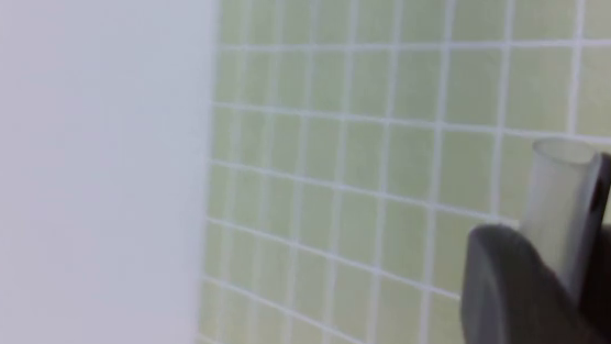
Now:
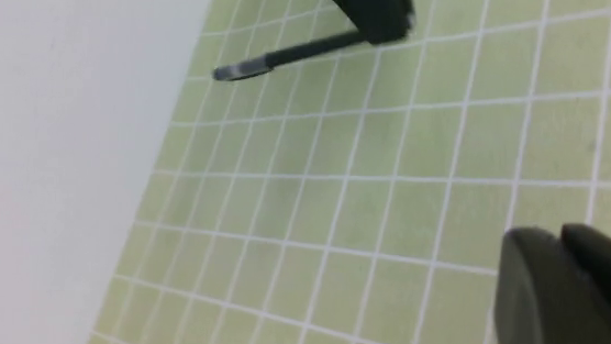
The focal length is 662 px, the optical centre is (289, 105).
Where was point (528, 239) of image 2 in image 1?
on the gripper
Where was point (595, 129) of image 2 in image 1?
out of view
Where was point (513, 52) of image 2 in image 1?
out of view
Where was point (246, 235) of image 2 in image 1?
[388, 78]
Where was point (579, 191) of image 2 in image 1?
out of view
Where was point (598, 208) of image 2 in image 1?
out of view
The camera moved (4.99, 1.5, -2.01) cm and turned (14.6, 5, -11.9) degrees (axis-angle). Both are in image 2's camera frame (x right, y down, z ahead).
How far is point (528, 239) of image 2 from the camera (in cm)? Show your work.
Same point in image 1: it moves with the camera, so can't triangulate
Depth ≈ 10.4 cm
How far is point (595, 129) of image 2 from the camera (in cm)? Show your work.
Same point in image 1: out of view, so can't triangulate
Depth ≈ 32.7 cm
